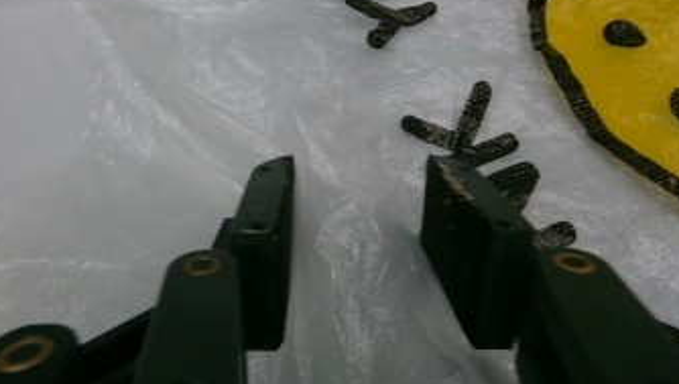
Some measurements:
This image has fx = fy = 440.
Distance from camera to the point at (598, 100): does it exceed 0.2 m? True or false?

False.

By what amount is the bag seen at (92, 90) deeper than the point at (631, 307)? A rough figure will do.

0.07 m.

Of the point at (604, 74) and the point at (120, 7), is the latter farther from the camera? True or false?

True.

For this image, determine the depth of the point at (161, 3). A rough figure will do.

0.16 m.

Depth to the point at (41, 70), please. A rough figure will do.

0.14 m.

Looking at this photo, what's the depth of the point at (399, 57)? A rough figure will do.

0.14 m.

